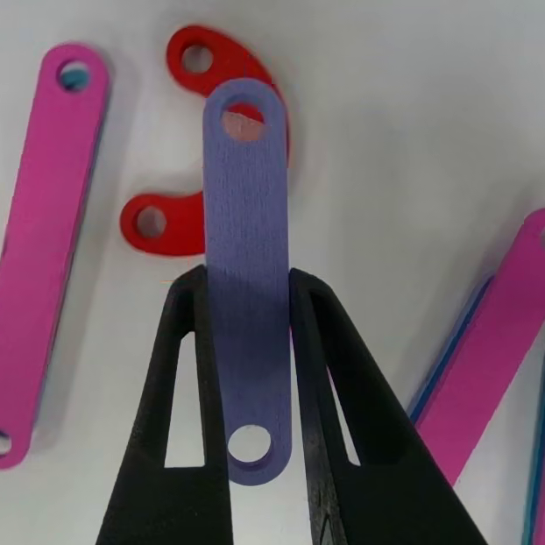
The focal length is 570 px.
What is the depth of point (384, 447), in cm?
8.8
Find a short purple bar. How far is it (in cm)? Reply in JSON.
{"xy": [246, 264], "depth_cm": 12.7}
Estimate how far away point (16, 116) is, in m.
0.172
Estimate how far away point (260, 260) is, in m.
0.127
